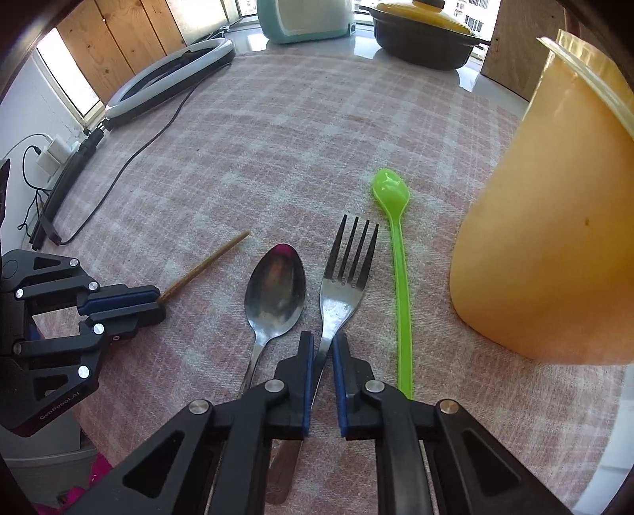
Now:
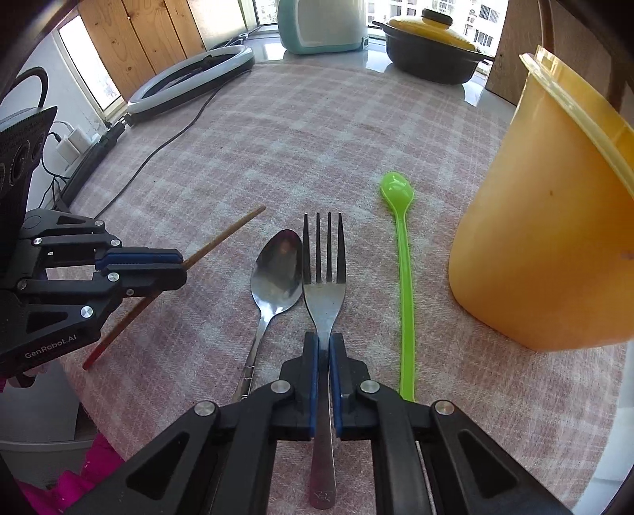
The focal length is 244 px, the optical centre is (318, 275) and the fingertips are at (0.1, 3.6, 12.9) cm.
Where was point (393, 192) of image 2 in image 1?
[386, 192]
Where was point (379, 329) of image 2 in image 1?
[374, 352]
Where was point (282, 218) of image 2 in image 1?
[263, 228]
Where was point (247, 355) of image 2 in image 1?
[235, 382]
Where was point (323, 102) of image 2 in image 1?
[307, 93]
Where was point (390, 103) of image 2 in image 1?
[381, 91]
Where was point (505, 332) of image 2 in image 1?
[509, 345]
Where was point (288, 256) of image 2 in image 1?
[282, 277]
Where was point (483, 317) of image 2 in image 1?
[486, 331]
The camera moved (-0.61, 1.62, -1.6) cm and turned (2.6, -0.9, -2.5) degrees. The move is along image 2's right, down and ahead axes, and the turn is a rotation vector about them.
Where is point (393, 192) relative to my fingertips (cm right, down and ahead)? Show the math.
In image 1: (386, 192)
Lens distortion: too large to triangulate
Depth ≈ 16.5 cm
Right of the camera ≈ 5.4 cm
Down from the camera ≈ -6.1 cm
Offset = (right, down, depth) - fingertips = (5.4, -6.1, 16.5) - (0.1, 3.6, 12.9) = (5.3, -9.7, 3.6) cm
Between the fingers? no
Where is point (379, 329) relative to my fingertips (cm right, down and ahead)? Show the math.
In image 1: (374, 352)
Lens distortion: small
Without the rotation = (374, 352) rotated by (-2.6, 0.9, 2.5) degrees = (375, 367)
Disparity in y = 367 - 329 = 38 px
Pixels from centre = 367 - 275 = 92 px
Depth = (focal length * move down - pixels from centre * move ahead) / disparity = (244 * 1.62 - 92 * (-1.6)) / 38 = (395.28 - (-147.2)) / 38 = 542.48 / 38 = 14.3 cm
Right of the camera ≈ 3.7 cm
Down from the camera ≈ 3.3 cm
Offset = (right, down, depth) - fingertips = (3.7, 3.3, 14.3) - (0.1, 3.6, 12.9) = (3.6, -0.3, 1.4) cm
Between the fingers? maybe
